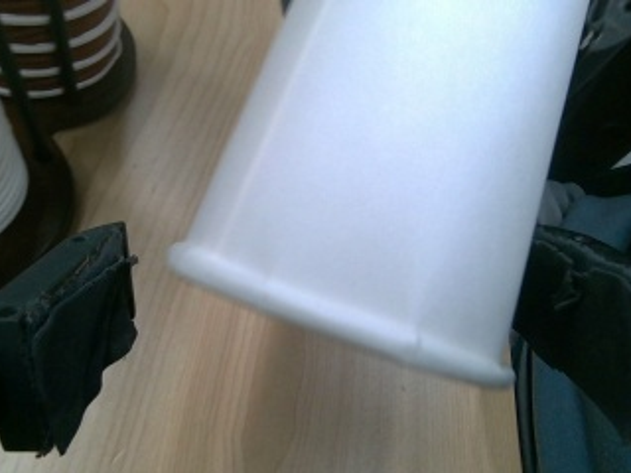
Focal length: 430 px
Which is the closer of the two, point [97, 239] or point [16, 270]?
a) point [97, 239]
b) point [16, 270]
a) point [97, 239]
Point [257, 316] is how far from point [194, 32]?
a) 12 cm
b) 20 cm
b) 20 cm
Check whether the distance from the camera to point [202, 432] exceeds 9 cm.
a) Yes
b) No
a) Yes
